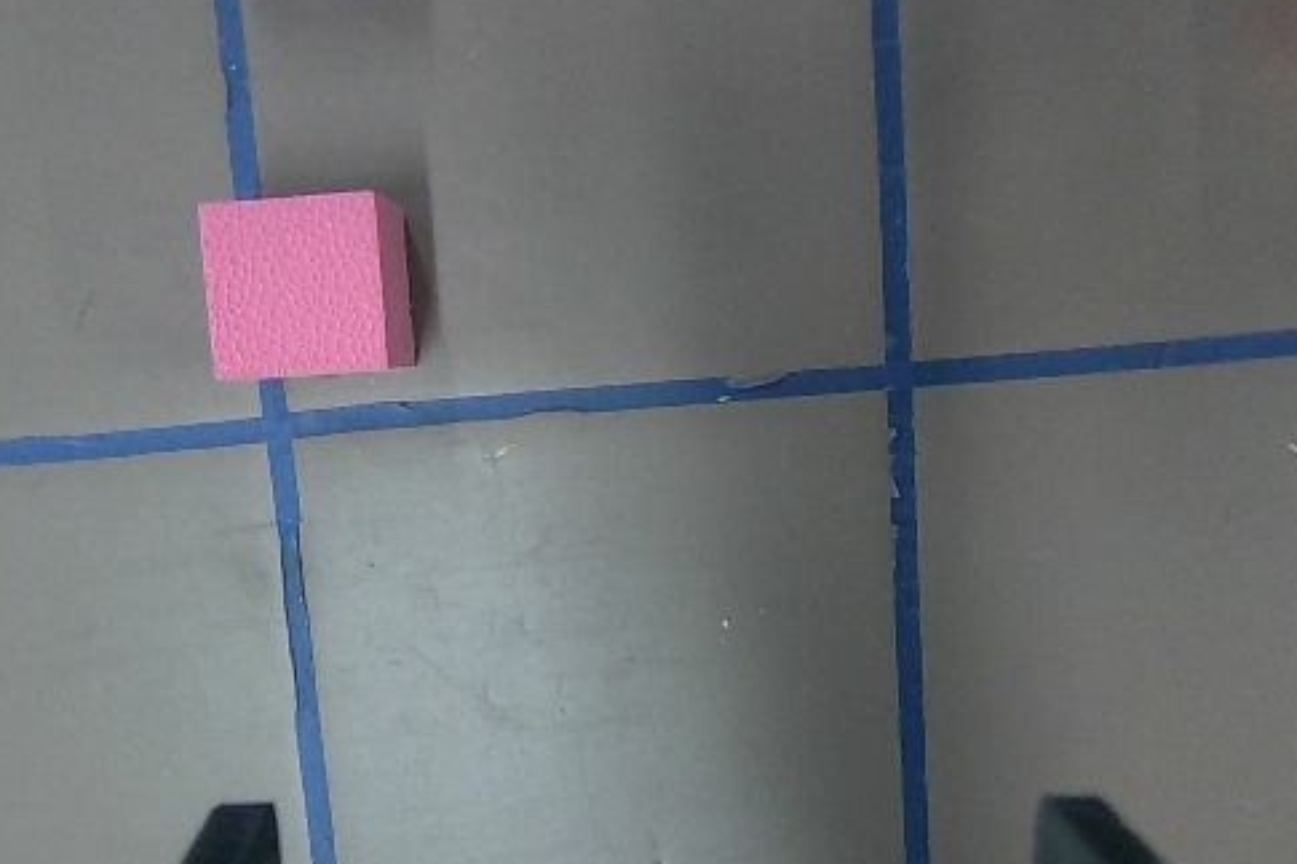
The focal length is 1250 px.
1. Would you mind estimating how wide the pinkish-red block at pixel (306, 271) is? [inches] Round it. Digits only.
3
